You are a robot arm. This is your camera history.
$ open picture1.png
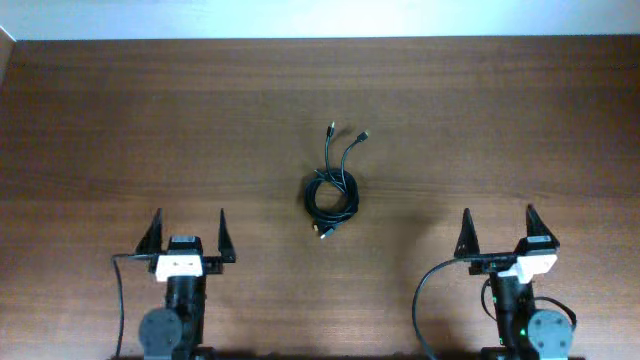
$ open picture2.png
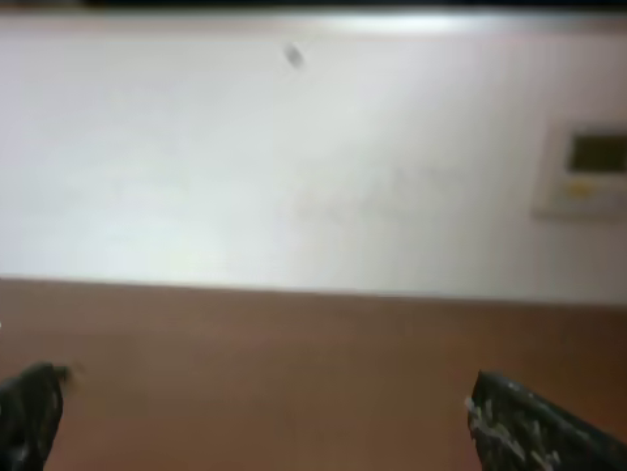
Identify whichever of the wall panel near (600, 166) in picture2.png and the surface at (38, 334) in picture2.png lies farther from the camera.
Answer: the wall panel near (600, 166) in picture2.png
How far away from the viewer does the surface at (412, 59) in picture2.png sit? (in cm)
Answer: around 56.3 cm
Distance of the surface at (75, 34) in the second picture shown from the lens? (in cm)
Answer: around 53.3 cm
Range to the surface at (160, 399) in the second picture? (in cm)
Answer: around 40.3 cm
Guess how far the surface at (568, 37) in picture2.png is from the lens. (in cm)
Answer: around 56.4 cm
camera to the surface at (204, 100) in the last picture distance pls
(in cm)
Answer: around 56.6 cm
